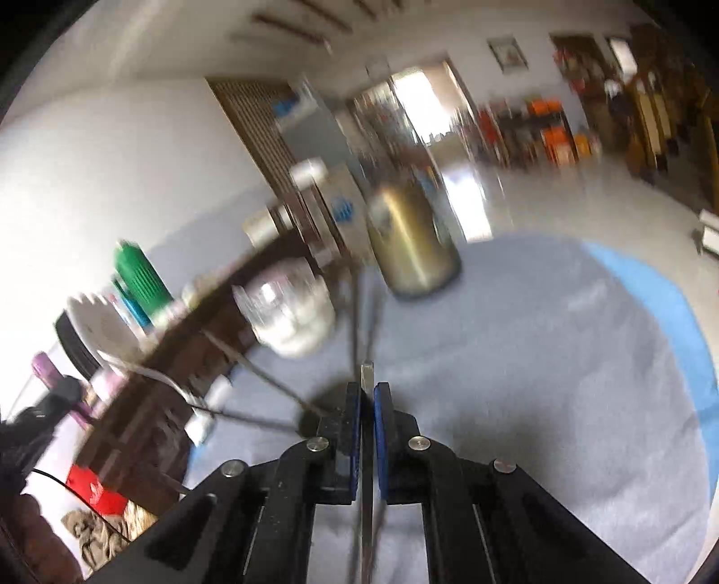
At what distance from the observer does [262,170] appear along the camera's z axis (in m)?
2.48

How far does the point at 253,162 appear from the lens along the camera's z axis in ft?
7.82

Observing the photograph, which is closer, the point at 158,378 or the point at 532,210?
the point at 158,378

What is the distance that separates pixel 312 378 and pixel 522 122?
430.8cm

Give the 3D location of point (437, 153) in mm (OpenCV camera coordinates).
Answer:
(1199, -2637, 3834)

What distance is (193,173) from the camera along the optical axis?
1740 mm

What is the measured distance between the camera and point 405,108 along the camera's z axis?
3416 millimetres

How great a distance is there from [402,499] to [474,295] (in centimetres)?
41.8

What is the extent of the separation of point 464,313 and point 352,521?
336mm

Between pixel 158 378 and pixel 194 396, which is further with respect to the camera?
pixel 194 396

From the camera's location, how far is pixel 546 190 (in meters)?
2.09

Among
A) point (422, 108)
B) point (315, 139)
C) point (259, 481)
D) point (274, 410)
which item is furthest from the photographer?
point (422, 108)

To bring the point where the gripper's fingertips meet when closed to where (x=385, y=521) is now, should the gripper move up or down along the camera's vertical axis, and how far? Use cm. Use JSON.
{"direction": "down", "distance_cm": 17.0}

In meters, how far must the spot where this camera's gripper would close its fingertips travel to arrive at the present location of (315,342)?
0.45

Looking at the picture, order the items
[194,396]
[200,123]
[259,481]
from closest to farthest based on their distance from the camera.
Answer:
[259,481]
[194,396]
[200,123]

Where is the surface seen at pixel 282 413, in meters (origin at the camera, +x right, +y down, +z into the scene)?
(-0.140, 0.168, 0.439)

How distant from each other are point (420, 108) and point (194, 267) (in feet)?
12.97

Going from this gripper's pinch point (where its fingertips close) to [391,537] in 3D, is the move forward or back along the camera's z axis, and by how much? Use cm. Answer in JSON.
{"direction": "forward", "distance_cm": 7.5}

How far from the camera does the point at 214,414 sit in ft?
1.68

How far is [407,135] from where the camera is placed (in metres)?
3.63

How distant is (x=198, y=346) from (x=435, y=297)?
559mm

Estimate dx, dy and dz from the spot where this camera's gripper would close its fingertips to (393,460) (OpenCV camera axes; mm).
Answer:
(8, 10, -49)

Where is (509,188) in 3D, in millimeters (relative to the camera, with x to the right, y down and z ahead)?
(1584, -1387, 2478)

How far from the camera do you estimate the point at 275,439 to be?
15.54 inches

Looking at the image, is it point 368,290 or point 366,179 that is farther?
point 366,179

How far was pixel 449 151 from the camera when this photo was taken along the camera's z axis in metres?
3.75

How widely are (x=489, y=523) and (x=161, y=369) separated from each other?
0.66 meters
